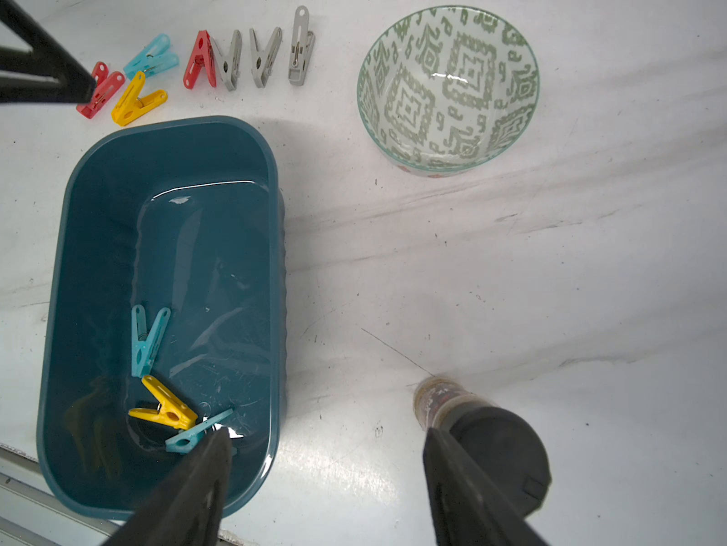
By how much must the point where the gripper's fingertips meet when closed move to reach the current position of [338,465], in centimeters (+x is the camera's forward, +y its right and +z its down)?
(13.5, -0.9, 8.4)

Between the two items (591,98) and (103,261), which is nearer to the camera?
(103,261)

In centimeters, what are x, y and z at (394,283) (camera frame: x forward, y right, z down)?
(25.2, 2.3, 0.8)

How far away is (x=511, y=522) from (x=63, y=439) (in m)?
0.268

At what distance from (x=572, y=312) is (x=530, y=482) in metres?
0.152

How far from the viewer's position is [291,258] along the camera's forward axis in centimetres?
25.7

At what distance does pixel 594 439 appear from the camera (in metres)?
0.231

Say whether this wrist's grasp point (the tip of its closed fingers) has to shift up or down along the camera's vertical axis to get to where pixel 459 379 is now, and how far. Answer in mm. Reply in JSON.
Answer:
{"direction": "down", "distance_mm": 24}

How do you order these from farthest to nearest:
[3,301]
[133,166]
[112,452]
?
[3,301] > [133,166] > [112,452]

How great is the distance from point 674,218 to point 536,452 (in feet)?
0.745

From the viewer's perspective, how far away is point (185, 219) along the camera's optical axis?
263 millimetres

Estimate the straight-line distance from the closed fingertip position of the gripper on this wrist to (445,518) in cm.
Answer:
3.6

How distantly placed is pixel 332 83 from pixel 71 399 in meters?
0.322

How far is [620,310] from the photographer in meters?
0.246

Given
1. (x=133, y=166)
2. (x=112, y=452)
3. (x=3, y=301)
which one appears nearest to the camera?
(x=112, y=452)

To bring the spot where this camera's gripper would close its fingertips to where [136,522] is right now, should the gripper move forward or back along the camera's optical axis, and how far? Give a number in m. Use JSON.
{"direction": "back", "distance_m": 0.040}

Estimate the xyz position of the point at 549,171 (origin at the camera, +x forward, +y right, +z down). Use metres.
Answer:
(0.265, 0.147, -0.076)

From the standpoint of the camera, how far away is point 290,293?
0.252 metres

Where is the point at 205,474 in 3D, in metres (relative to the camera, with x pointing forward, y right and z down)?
(0.070, -0.039, 0.046)

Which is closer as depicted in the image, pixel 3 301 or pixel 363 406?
pixel 363 406

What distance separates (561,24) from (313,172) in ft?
0.809

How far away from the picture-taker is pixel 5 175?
0.919ft

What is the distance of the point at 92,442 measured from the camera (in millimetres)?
201

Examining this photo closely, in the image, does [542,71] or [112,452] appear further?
[542,71]

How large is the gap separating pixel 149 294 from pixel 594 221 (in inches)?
14.58

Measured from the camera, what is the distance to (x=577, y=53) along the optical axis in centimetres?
28.2

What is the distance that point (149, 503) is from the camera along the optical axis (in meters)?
0.059
